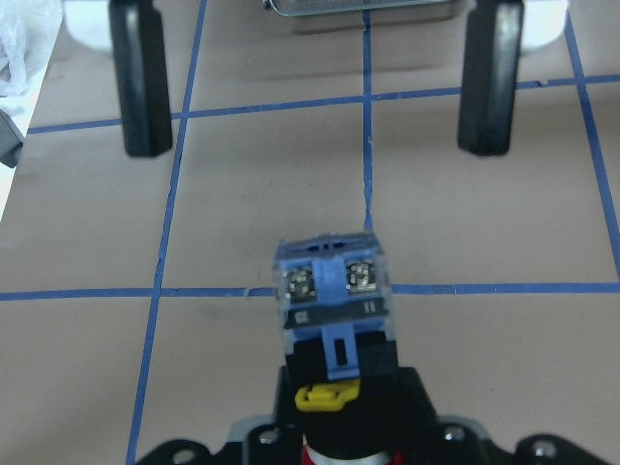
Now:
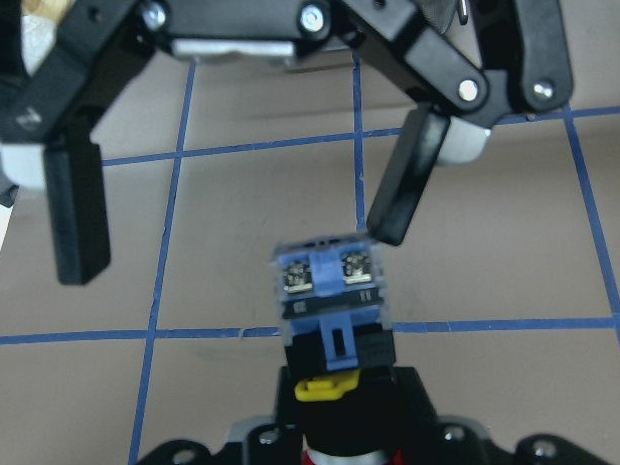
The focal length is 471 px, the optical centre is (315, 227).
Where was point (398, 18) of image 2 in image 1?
moved
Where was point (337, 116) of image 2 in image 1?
[346, 78]
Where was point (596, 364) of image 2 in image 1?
[600, 328]
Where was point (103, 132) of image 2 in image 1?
[108, 91]
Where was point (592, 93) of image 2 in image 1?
[607, 59]
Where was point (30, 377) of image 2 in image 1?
[35, 334]
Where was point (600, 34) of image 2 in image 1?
[616, 0]
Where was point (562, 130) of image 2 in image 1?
[574, 96]
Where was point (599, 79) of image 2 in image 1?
[614, 45]
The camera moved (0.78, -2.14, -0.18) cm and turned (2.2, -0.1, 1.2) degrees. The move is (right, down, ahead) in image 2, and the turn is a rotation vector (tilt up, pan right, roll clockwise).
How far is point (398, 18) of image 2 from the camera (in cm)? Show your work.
In image 1: it moved, so can't triangulate
Depth ≈ 11.2 cm
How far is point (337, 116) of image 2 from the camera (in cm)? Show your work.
In image 1: (346, 78)
Lens distortion: small
Corrected for the turn = (346, 78) rotated by (-2.2, 0.1, -1.2) degrees = (344, 97)
Shift in y = 97 - 116 = -19 px
Pixels from centre = 97 - 227 = -130 px
Depth = (focal length × move down - pixels from centre × move ahead) / shift = (471 × (-2.14) - (-130) × (-0.18)) / (-19) = (-1007.94 - 23.4) / (-19) = -1031.34 / (-19) = 54.3 cm
